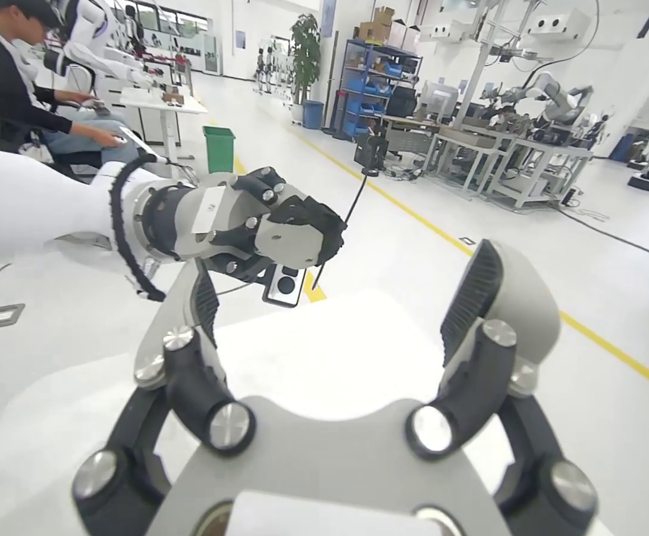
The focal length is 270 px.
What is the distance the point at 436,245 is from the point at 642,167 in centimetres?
581.9

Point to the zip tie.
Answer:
[355, 201]

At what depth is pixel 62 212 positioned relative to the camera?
0.21 metres

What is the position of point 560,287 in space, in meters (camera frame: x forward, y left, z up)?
(1.990, -1.808, -0.138)

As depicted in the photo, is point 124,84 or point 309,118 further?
point 309,118

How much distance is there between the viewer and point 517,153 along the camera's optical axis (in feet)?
10.57

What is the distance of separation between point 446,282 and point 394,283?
405 millimetres

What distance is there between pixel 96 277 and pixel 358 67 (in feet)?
15.80

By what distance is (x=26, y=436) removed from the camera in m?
0.32

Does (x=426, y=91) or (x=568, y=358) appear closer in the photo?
(x=568, y=358)

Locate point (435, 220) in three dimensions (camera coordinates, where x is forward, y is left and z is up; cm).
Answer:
(263.9, -114.6, 49.7)

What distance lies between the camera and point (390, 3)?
387.8cm

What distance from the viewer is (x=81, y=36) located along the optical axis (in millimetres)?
1637

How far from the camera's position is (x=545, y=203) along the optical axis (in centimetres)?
355.7

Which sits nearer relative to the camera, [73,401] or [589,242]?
[73,401]

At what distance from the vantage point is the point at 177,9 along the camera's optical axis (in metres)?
4.65

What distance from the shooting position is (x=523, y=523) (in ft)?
0.18

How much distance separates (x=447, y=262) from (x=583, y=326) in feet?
2.88
